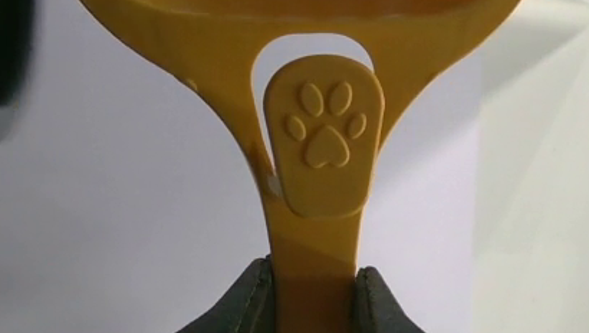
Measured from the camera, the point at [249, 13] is 0.13 metres away.
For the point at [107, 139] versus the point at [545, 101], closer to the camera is the point at [107, 139].
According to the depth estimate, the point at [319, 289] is 0.13 metres from the camera.
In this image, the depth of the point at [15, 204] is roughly 0.80 metres.
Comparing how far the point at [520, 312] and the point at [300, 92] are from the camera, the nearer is the point at [300, 92].
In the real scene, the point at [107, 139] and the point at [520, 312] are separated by 0.74 metres, point to point.
